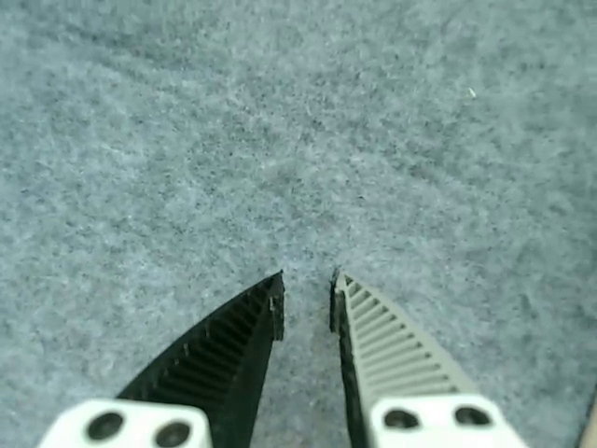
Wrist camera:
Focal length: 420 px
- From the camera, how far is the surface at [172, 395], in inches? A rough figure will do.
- It's 3 inches away.
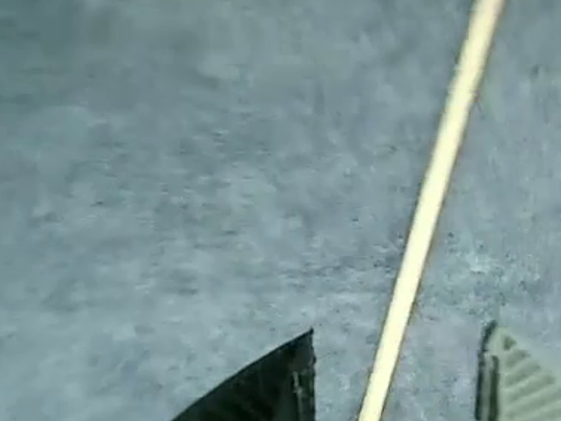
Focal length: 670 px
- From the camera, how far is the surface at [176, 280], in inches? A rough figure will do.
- It's 7 inches away.
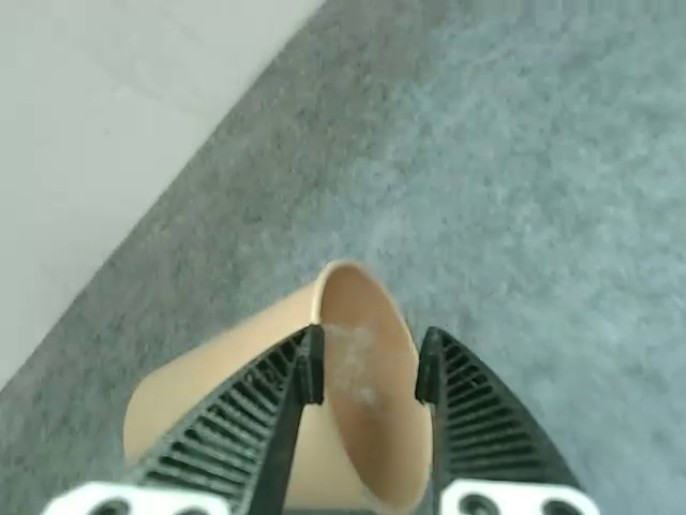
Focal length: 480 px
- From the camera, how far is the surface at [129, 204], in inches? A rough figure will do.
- It's 17 inches away.
